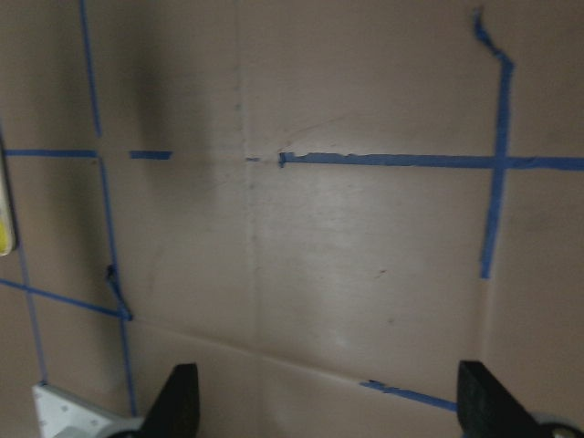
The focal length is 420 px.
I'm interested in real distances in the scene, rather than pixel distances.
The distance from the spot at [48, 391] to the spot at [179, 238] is 490 mm.
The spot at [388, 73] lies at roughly 368 mm from the camera.
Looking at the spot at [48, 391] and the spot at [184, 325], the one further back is the spot at [48, 391].
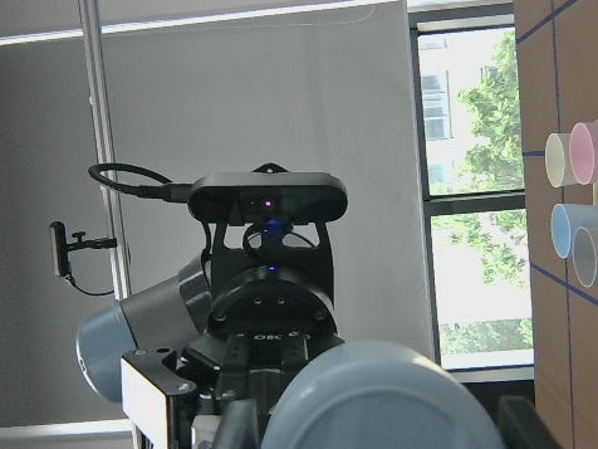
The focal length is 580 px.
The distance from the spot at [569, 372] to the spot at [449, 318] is 1394 mm.
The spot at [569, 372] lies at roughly 1088 mm from the camera.
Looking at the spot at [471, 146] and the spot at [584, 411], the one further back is the spot at [471, 146].
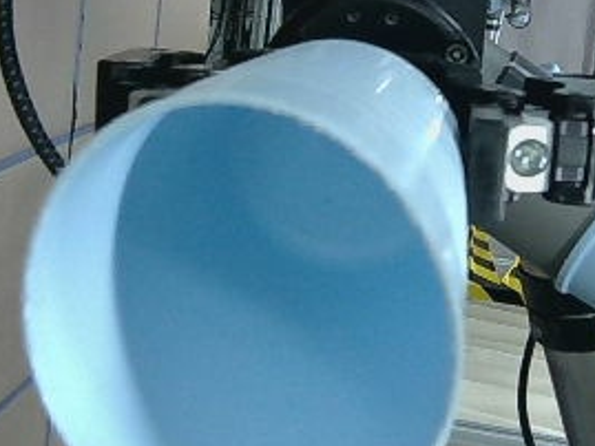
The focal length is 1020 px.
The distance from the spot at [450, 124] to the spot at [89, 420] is 95 mm.
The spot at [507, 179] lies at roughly 235 mm from the camera.
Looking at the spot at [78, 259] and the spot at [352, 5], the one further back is the spot at [352, 5].
